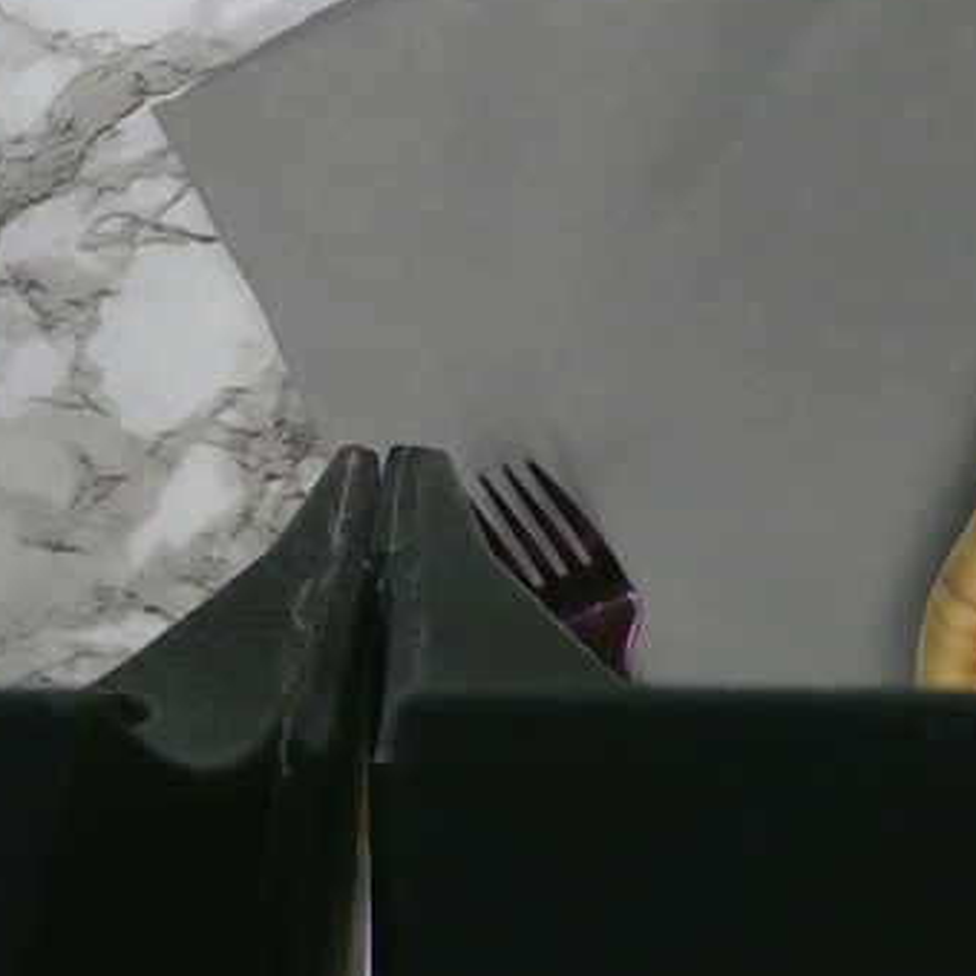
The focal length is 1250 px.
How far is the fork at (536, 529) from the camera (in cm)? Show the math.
Actual span ≈ 5.1 cm
Endpoints: (482, 475), (637, 630)
Apparent span = √((637 - 482)² + (630 - 475)²) = 219 px
Depth = focal length × actual span / apparent span = 1250 × 5.1 / 219 = 29.1 cm
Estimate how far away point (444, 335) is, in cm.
27.3
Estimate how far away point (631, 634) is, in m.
0.28
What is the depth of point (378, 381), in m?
0.28
